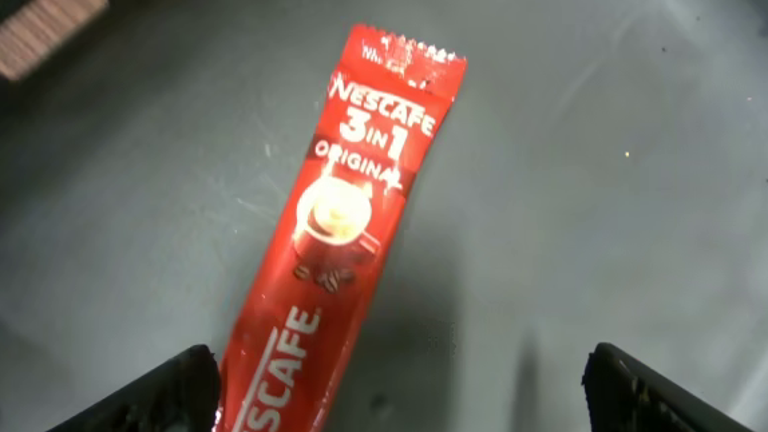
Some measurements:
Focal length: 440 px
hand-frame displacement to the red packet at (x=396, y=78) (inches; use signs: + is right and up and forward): +0, +2, +2
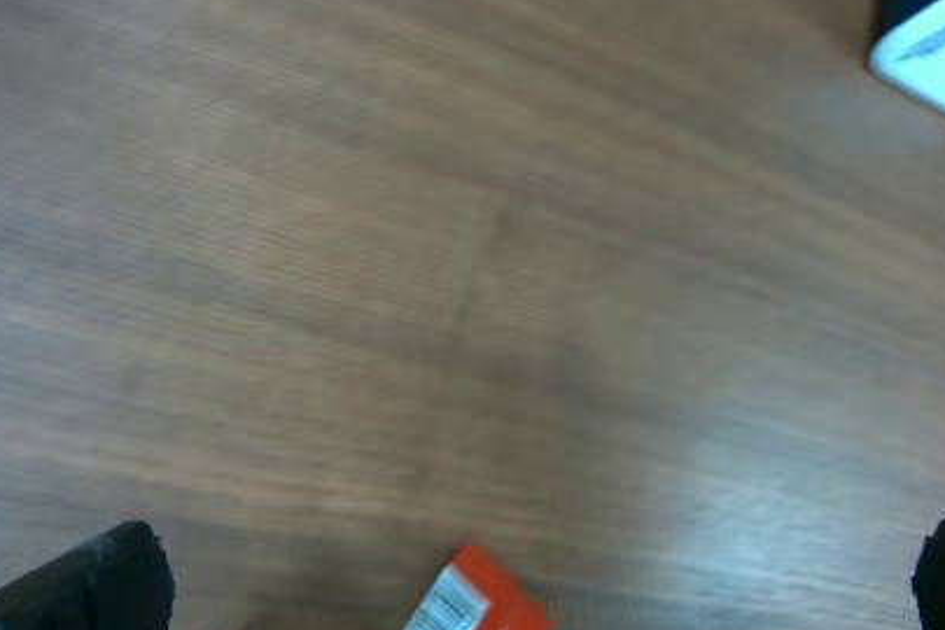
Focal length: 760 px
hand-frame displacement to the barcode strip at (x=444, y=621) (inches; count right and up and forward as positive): -1, -4, +3
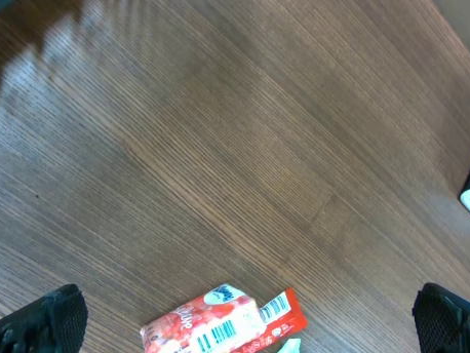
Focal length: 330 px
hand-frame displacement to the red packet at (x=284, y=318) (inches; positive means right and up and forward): +1, -6, +5
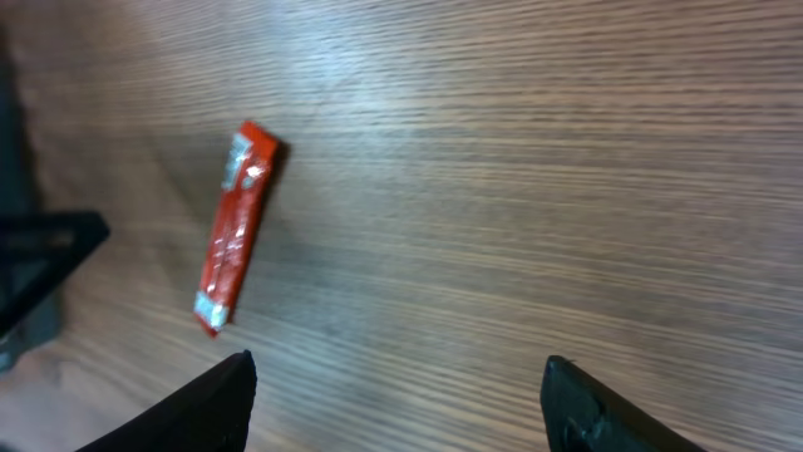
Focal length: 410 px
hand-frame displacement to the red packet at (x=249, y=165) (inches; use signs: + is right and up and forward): -3, +0, +6
